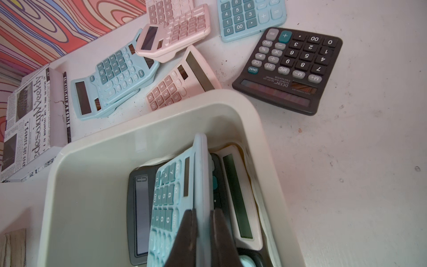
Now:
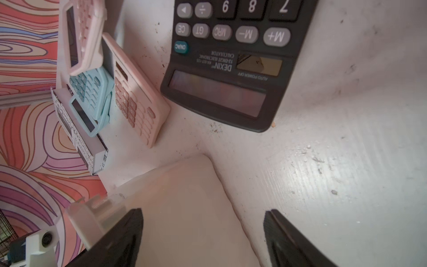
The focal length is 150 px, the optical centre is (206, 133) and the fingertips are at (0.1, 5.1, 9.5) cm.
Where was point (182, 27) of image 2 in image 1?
[256, 61]
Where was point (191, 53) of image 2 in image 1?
[259, 74]
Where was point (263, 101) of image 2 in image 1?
[309, 102]
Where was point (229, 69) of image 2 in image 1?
[286, 86]
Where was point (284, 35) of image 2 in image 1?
[318, 78]
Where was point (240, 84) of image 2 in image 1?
[293, 93]
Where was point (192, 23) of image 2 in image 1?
[265, 62]
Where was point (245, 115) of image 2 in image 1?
[300, 104]
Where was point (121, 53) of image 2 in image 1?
[201, 59]
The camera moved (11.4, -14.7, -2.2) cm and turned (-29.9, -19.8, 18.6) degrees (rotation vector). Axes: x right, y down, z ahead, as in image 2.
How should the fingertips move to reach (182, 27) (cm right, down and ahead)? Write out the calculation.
In image 1: (256, 61)
Lens distortion: small
With the camera's turn undone = (256, 61) rotated by (29.9, 19.8, -18.6) degrees = (316, -182)
Parallax in y = -182 - 27 = -209 px
Pixels from centre = -182 - 133 = -315 px
Depth = (focal length * move down - pixels from centre * move ahead) / parallax = (150 * (-14.7) - (-315) * (-2.2)) / (-209) = (-2205 - 693) / (-209) = -2898 / (-209) = 13.9 cm
Right of the camera: about -2.2 cm
Down from the camera: about -9.2 cm
From the fingertips = (right, down, depth) - fingertips = (-2.2, -9.2, 13.9) - (0.1, 5.1, 9.5) = (-2.3, -14.3, 4.4) cm
Would closing now pinch that exact spot? no
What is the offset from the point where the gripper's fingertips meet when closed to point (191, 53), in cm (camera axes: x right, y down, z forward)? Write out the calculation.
In image 1: (259, 74)
Lens distortion: small
With the camera's turn undone = (259, 74) rotated by (29.9, 19.8, -18.6) degrees = (325, -144)
Parallax in y = -144 - 53 = -197 px
Pixels from centre = -144 - 133 = -277 px
Depth = (focal length * move down - pixels from centre * move ahead) / parallax = (150 * (-14.7) - (-277) * (-2.2)) / (-197) = (-2205 - 609.4) / (-197) = -2814.4 / (-197) = 14.3 cm
Right of the camera: about -1.4 cm
Down from the camera: about -7.1 cm
From the fingertips = (right, down, depth) - fingertips = (-1.4, -7.1, 14.3) - (0.1, 5.1, 9.5) = (-1.5, -12.2, 4.8) cm
Would closing now pinch that exact spot? no
